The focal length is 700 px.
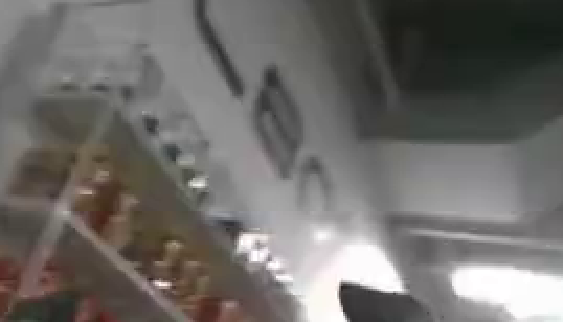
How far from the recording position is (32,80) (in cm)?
172.1

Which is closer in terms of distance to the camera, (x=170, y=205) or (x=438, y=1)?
(x=170, y=205)

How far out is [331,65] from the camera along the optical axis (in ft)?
13.910

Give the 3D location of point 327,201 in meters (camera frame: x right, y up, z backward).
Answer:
(0.269, -0.251, -4.416)

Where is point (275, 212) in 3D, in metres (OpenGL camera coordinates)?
(-0.045, -0.266, -3.674)

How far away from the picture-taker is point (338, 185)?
4558mm

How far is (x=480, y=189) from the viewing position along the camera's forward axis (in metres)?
4.867

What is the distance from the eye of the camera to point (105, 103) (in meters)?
1.655

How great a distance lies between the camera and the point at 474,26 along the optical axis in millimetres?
4862

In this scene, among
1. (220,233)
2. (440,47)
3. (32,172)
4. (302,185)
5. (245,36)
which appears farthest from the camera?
(440,47)

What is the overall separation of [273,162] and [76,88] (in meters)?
1.818

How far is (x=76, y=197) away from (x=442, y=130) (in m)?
3.391

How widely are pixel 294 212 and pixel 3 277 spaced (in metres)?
2.475

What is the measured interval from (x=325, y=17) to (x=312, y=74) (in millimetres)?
353

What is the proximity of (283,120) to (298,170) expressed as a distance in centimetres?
38.0

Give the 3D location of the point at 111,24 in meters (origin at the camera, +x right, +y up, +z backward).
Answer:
(-0.544, 0.438, -2.160)

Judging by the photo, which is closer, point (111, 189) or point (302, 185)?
point (111, 189)

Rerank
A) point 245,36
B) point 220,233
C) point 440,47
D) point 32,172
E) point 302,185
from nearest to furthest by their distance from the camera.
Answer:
point 32,172
point 220,233
point 245,36
point 302,185
point 440,47

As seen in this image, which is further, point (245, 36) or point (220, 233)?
point (245, 36)

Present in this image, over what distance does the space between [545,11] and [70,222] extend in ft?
12.549

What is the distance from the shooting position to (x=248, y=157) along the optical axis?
3.301 metres

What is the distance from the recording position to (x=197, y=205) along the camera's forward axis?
2086 mm

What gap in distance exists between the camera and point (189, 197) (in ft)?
6.699
